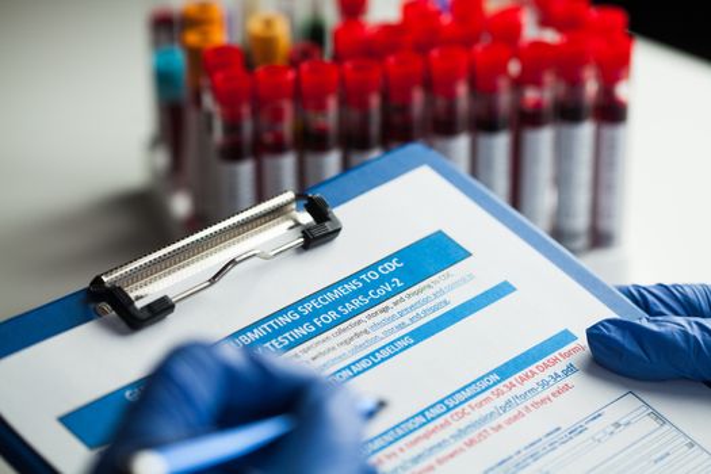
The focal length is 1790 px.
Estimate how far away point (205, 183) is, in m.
0.897
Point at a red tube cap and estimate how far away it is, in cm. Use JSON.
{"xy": [404, 76], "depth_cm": 84.8}
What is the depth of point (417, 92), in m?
0.860
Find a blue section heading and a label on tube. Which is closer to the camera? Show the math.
Blue section heading: at (295, 321), depth ≈ 62.9 cm
Label on tube: at (574, 184), depth ≈ 88.4 cm
Comparison: 62.9 < 88.4
Closer: blue section heading
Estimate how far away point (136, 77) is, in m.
1.071
